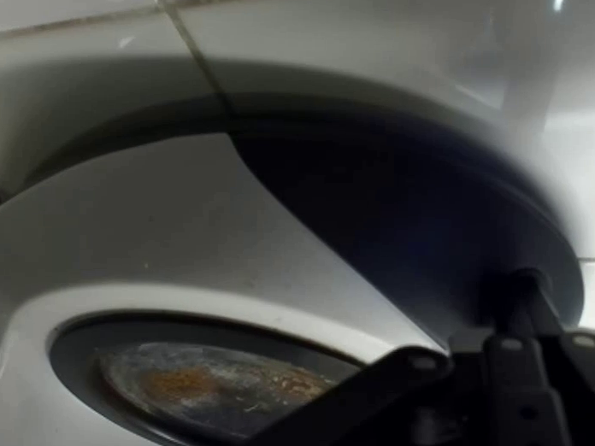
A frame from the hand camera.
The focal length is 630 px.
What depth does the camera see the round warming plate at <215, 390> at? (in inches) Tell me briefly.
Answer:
8.6 in from the camera.
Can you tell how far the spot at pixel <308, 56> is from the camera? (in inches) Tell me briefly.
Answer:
Roughly 6.4 in from the viewpoint.
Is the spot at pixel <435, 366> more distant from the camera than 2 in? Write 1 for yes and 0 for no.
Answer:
1
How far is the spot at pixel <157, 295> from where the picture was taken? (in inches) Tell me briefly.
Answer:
Its depth is about 7.0 in.
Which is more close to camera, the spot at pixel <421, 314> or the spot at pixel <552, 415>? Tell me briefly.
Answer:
Looks like the spot at pixel <552, 415>.
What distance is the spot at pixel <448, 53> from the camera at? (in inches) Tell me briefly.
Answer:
Maybe 5.9 in.
